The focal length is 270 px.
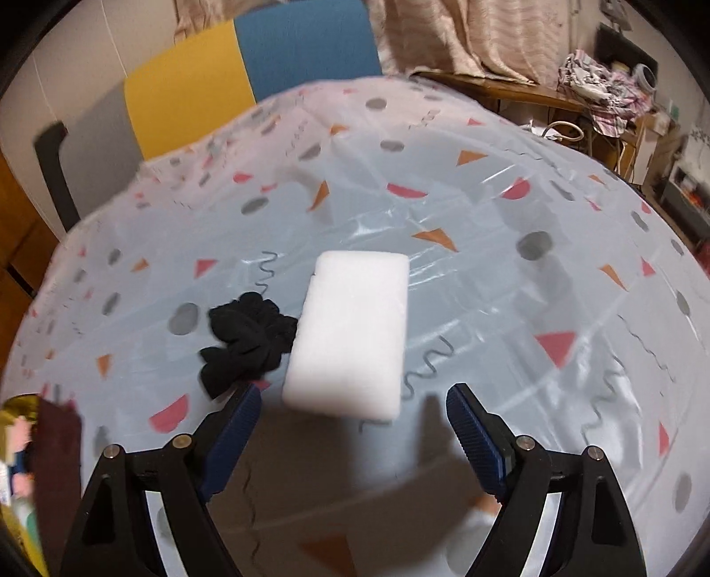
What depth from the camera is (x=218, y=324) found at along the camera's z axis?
0.125 metres

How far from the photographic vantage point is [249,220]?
24.4 cm

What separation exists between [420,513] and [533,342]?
114 millimetres

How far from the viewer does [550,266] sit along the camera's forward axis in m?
0.153

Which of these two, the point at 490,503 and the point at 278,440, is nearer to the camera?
the point at 490,503

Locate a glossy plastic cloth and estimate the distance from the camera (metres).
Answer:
[488, 249], 0.182 metres

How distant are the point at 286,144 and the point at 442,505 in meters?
0.429

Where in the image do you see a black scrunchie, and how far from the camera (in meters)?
[244, 341], 0.126 meters

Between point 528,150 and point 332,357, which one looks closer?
point 332,357

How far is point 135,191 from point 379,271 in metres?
0.592

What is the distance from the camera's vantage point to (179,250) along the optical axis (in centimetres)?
23.9

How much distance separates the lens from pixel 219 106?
526 mm

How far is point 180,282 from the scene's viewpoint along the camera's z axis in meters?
0.211

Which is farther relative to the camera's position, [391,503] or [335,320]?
[335,320]

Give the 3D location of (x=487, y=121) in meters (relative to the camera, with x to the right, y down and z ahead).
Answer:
(0.190, -0.267, 0.282)

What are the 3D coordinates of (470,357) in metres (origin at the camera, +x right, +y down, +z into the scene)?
(0.066, 0.026, 0.142)

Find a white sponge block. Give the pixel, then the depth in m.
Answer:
(350, 333), 0.139 m

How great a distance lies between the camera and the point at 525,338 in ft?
0.456

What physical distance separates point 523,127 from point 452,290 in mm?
831

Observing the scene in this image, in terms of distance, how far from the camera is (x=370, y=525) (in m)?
0.101
